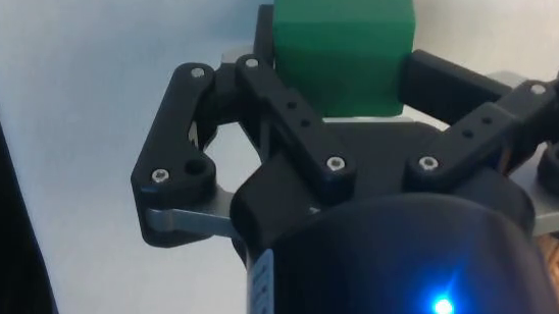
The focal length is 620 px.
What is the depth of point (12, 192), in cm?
128.0
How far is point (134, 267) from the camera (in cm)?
43.6
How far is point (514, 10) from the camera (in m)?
0.268
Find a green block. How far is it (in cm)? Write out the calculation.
Pixel: (363, 50)
Endpoints: (273, 30), (413, 30)
Apparent span = 413 - 273 = 140 px
Actual span ≈ 4.6 cm
Depth = focal length * actual span / apparent span = 620 * 4.6 / 140 = 20.4 cm
